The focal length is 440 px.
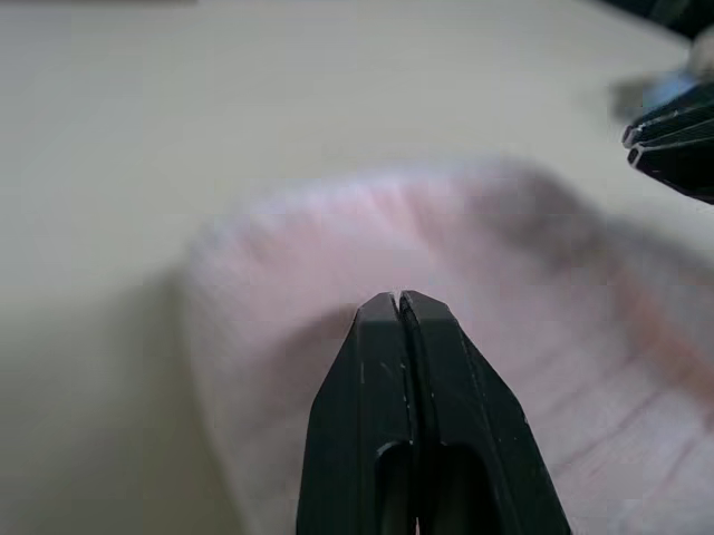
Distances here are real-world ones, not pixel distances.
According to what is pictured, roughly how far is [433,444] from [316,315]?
54 mm

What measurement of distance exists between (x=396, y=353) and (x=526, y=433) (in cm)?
2.1

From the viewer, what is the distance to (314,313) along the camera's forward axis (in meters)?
0.108

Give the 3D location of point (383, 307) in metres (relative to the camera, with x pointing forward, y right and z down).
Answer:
(0.084, 0.005, 0.007)

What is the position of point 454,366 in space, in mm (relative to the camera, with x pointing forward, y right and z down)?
(67, 15, 15)

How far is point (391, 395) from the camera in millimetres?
63

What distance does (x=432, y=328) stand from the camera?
0.075 m

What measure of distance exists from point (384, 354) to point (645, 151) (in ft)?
0.347

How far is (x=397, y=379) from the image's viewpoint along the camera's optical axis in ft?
0.213

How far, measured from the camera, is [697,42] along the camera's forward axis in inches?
14.27

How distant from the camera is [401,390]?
0.063 meters

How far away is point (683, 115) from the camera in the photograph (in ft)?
0.401

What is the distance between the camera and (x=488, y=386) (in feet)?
0.215

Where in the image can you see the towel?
(368,212)
